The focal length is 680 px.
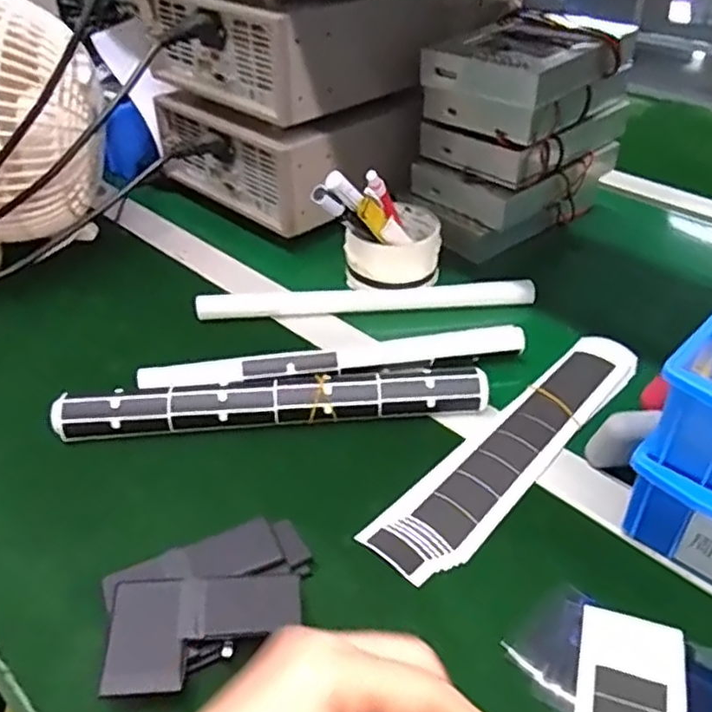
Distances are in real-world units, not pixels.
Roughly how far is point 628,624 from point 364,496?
16.8 centimetres

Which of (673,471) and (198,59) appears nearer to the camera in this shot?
(673,471)

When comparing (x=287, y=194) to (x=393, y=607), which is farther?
(x=287, y=194)

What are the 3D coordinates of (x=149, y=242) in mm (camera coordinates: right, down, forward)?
(-215, -117, 725)

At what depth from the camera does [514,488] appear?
0.435m

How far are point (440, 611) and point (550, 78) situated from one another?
0.448 meters

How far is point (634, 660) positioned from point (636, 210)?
53.5 centimetres

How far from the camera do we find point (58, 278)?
2.191 ft

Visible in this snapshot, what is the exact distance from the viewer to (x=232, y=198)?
742 mm

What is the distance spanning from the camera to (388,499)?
432 mm

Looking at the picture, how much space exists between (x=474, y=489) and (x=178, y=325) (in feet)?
1.001

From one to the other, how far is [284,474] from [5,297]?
35.9 centimetres

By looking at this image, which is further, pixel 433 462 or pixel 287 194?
pixel 287 194

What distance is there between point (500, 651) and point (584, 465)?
0.509 ft

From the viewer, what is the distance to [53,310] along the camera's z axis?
2.055ft

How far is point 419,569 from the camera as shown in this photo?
0.391 m

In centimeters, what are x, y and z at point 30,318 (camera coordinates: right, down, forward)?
(-29.0, -3.2, 62.0)

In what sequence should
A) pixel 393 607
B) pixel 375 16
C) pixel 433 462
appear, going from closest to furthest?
1. pixel 393 607
2. pixel 433 462
3. pixel 375 16

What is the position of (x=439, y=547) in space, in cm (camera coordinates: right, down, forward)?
(5.0, 11.4, 40.2)

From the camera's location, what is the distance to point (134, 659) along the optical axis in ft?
1.075

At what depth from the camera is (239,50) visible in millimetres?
636

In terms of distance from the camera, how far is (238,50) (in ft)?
2.088

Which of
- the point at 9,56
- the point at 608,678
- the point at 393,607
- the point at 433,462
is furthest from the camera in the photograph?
the point at 9,56
